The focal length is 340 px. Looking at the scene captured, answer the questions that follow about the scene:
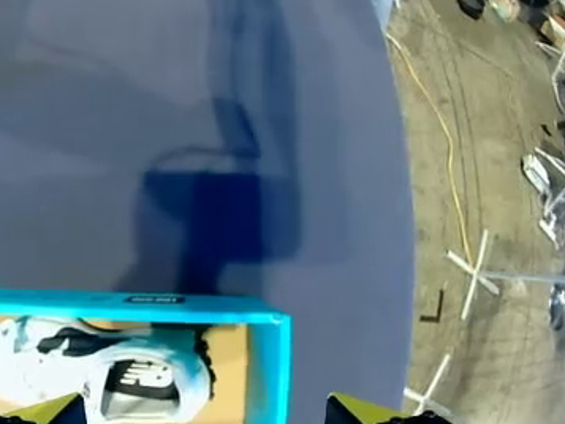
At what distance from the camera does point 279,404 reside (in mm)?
238

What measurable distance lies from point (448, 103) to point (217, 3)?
5.064 feet

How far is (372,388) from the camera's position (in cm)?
41.1

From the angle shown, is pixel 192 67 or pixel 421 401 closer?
pixel 192 67

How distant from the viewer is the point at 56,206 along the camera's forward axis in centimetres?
33.7

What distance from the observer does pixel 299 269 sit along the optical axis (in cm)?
40.5

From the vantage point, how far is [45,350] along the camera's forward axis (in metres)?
0.24

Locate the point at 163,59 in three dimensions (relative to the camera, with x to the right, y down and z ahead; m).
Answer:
(-0.147, -0.215, 0.404)

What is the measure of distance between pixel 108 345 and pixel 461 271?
62.39 inches

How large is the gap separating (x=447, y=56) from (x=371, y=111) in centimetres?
168.8

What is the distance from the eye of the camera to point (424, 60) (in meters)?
1.60

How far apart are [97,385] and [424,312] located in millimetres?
1414

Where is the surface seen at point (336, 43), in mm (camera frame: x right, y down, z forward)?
(97, -268, 482)

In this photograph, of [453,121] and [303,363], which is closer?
[303,363]

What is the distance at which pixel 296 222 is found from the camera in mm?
414

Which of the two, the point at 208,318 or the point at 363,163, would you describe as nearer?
the point at 208,318

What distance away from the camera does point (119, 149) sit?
0.37 m

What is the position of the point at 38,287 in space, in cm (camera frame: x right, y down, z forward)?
(-28.8, 8.2, 31.5)

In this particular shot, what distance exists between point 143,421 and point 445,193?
156.1 centimetres

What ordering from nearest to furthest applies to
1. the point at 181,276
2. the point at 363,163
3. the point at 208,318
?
1. the point at 208,318
2. the point at 181,276
3. the point at 363,163

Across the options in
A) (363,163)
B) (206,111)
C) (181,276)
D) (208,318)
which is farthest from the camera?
(363,163)

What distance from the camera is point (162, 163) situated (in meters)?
0.38

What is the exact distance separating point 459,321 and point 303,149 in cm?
142.6
